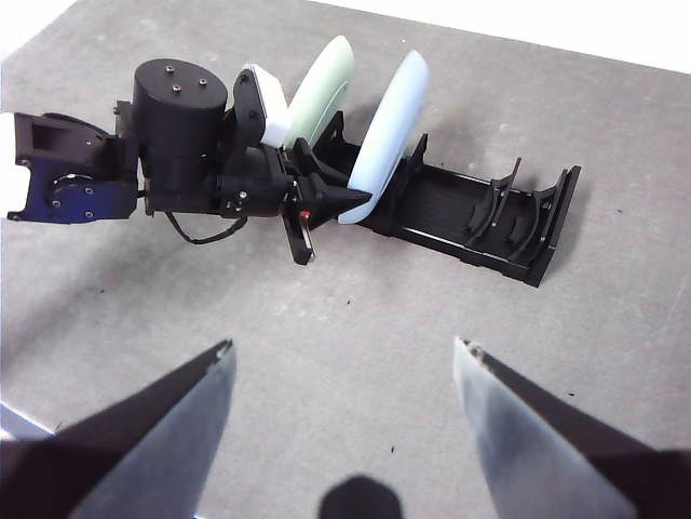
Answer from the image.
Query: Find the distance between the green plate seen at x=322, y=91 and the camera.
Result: 50.3 cm
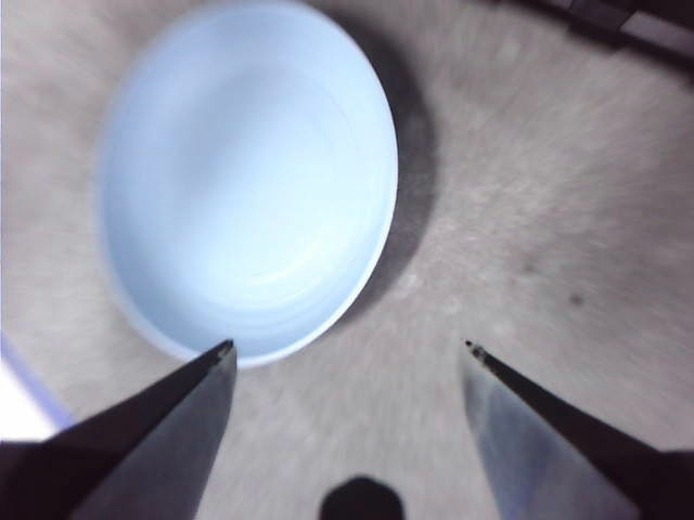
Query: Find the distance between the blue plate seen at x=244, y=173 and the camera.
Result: 29.2 cm
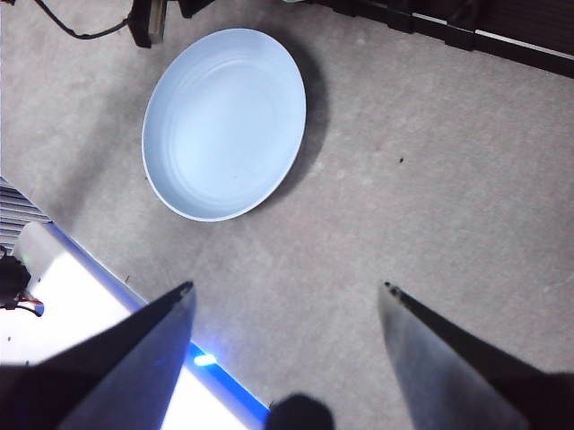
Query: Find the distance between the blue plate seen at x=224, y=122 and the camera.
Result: 43.4 cm
